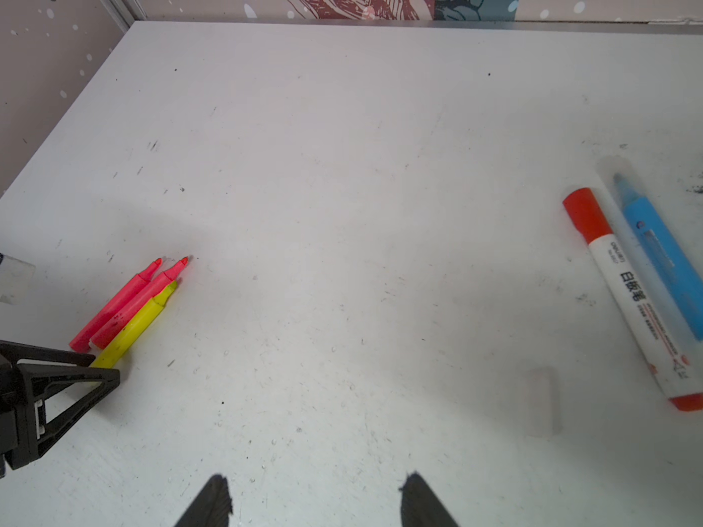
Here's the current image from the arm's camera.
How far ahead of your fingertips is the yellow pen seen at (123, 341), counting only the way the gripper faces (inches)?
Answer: 8.4
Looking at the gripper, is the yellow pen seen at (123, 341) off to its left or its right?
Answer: left
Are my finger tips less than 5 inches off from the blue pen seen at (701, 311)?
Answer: no
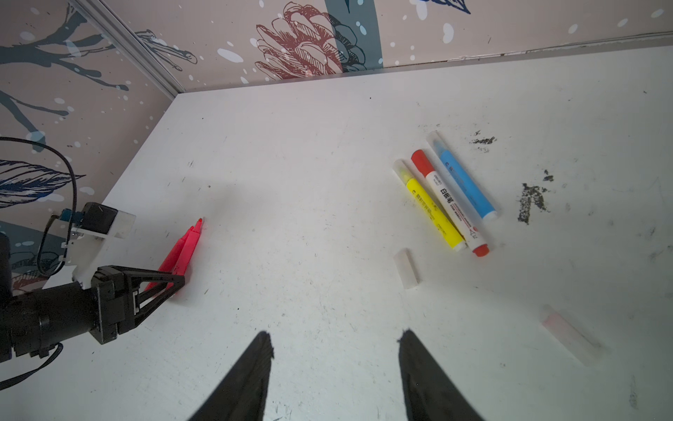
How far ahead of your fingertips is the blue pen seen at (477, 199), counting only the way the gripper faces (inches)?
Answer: 6.9
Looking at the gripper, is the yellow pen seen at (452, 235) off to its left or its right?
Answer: right
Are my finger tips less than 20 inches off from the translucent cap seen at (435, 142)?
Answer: yes
